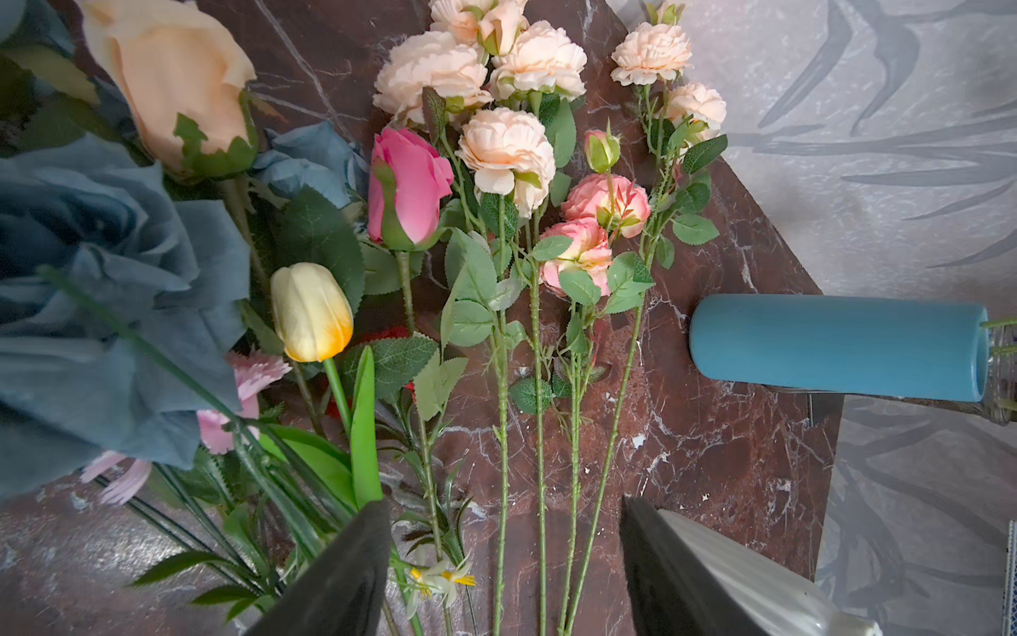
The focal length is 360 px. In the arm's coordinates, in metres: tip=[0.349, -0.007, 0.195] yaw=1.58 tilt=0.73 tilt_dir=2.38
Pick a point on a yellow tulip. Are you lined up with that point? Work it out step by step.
Yellow tulip: pixel (312, 312)
Where the gripper would land, going straight down: (369, 401)
Error right in the picture: about -0.040 m
Error up in the picture: about 0.055 m
Picture right, in the arm's axes = (cos(yaw), sin(yaw)) = (cos(1.58), sin(1.58)) = (-0.009, 1.000)
Picture up, in the arm's axes = (-sin(yaw), cos(yaw)) = (-1.000, -0.009)
Move = error right * picture right + error up * picture up = -0.040 * (-0.009, 1.000) + 0.055 * (-1.000, -0.009) = (-0.055, -0.040) m
Goal = tip + move = (0.349, -0.007) + (-0.055, -0.040) = (0.294, -0.047) m
Length of the move = sqrt((-0.055)^2 + (-0.040)^2) = 0.068 m
Lined up (within 0.02 m)? 0.068 >= 0.02, so no
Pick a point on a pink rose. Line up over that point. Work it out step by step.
Pink rose: pixel (588, 204)
Where the gripper would land, going straight down: (369, 401)
Error right in the picture: about 0.160 m
Error up in the picture: about 0.144 m
Picture right, in the arm's axes = (cos(yaw), sin(yaw)) = (cos(1.58), sin(1.58)) = (-0.009, 1.000)
Picture up, in the arm's axes = (-sin(yaw), cos(yaw)) = (-1.000, -0.009)
Move = error right * picture right + error up * picture up = 0.160 * (-0.009, 1.000) + 0.144 * (-1.000, -0.009) = (-0.145, 0.159) m
Goal = tip + move = (0.349, -0.007) + (-0.145, 0.159) = (0.204, 0.152) m
Length of the move = sqrt((-0.145)^2 + 0.159^2) = 0.215 m
Lined up before the move (within 0.02 m)? 0.215 >= 0.02, so no
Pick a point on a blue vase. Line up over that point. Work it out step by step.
Blue vase: pixel (821, 343)
Where the gripper would land, going straight down: (369, 401)
Error right in the picture: about 0.368 m
Error up in the picture: about 0.034 m
Picture right, in the arm's axes = (cos(yaw), sin(yaw)) = (cos(1.58), sin(1.58)) = (-0.009, 1.000)
Picture up, in the arm's axes = (-sin(yaw), cos(yaw)) = (-1.000, -0.009)
Move = error right * picture right + error up * picture up = 0.368 * (-0.009, 1.000) + 0.034 * (-1.000, -0.009) = (-0.037, 0.368) m
Goal = tip + move = (0.349, -0.007) + (-0.037, 0.368) = (0.312, 0.361) m
Length of the move = sqrt((-0.037)^2 + 0.368^2) = 0.370 m
Lined up before the move (within 0.02 m)? 0.370 >= 0.02, so no
